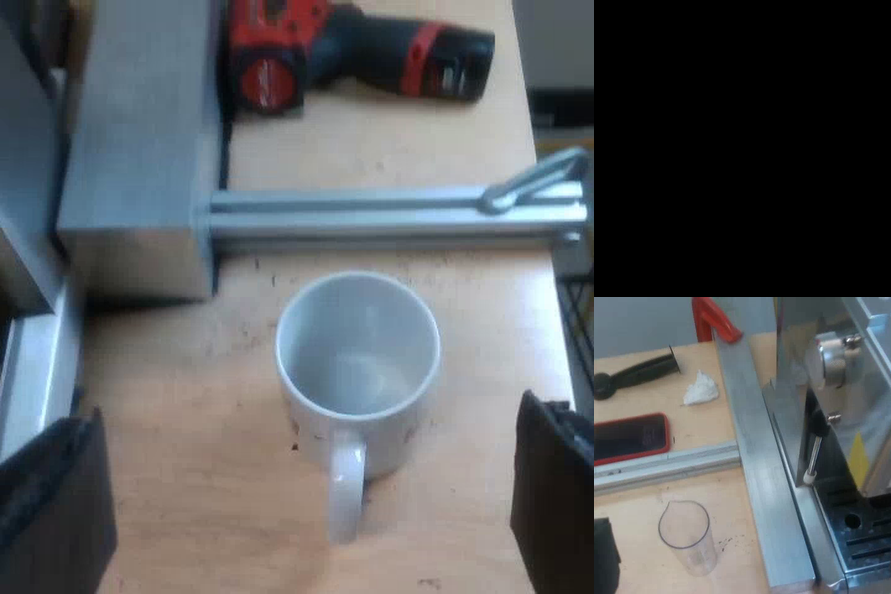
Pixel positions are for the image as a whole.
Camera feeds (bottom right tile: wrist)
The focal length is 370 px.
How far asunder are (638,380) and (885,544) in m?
0.46

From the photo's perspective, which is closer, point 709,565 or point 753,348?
point 709,565

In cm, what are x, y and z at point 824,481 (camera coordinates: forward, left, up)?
(45.8, -10.0, -4.4)

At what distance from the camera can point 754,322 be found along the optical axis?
2.393 feet

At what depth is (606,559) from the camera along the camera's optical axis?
0.11m

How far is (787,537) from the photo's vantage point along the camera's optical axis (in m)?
0.43

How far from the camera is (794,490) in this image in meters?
0.46

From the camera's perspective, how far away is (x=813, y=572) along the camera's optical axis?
1.329 ft

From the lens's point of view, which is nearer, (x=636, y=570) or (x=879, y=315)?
(x=879, y=315)

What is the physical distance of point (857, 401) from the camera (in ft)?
0.80

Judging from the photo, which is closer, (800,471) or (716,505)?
(800,471)

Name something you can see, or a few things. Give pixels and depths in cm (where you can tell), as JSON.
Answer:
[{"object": "desk", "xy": [631, 501], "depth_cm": 52.4}, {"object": "espresso machine", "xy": [885, 402], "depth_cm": 20.7}, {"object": "crumpled white tissue", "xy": [700, 390], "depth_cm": 60.3}, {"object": "metal rail", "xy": [755, 451], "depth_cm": 50.0}, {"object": "clear measuring glass", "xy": [687, 535]}, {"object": "phone", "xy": [619, 439], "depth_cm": 56.5}]

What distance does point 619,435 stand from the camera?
569 millimetres

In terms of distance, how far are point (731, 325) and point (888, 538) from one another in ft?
1.32

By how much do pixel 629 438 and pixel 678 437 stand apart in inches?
2.84

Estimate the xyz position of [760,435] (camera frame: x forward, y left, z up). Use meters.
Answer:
(0.515, -0.024, 0.014)

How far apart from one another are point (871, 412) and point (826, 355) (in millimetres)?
52

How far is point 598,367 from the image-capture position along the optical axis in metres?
0.68
